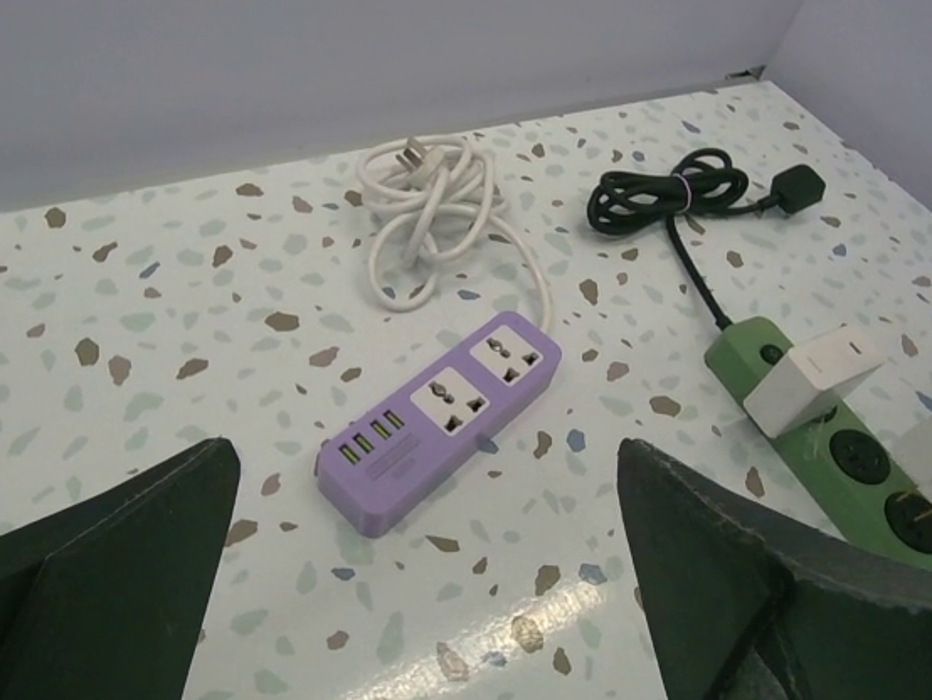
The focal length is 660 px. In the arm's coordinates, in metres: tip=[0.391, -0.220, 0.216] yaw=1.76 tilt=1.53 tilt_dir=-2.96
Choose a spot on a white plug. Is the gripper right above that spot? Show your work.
White plug: at (823, 369)
Spot straight below the gripper: (379, 672)
Offset right in the image ~ 0.224 m
Offset up in the image ~ 0.135 m
Image right, in the arm's axes = (cos(yaw), sin(yaw)) = (cos(1.76), sin(1.76)) = (-0.188, 0.982)
Image up, in the arm's axes = (-sin(yaw), cos(yaw)) = (-0.982, -0.188)
Move = offset right * image right + offset up * image up = 0.224 * (-0.188, 0.982) + 0.135 * (-0.982, -0.188) = (-0.175, 0.195) m
Target = tip + move = (0.391, -0.220) + (-0.175, 0.195) = (0.216, -0.025) m
Length of the move = sqrt((-0.175)**2 + 0.195**2) = 0.262 m
Lined up (within 0.02 m)? 0.262 >= 0.02, so no
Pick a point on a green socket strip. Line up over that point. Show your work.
Green socket strip: at (867, 507)
Spot straight below the gripper: (379, 672)
Offset right in the image ~ 0.271 m
Offset up in the image ~ 0.086 m
Image right, in the arm's axes = (cos(yaw), sin(yaw)) = (cos(1.76), sin(1.76)) = (-0.188, 0.982)
Image up, in the arm's axes = (-sin(yaw), cos(yaw)) = (-0.982, -0.188)
Move = offset right * image right + offset up * image up = 0.271 * (-0.188, 0.982) + 0.086 * (-0.982, -0.188) = (-0.135, 0.250) m
Target = tip + move = (0.391, -0.220) + (-0.135, 0.250) = (0.256, 0.030) m
Length of the move = sqrt((-0.135)**2 + 0.250**2) = 0.284 m
Lined up to begin with (within 0.02 m)? 0.284 >= 0.02, so no
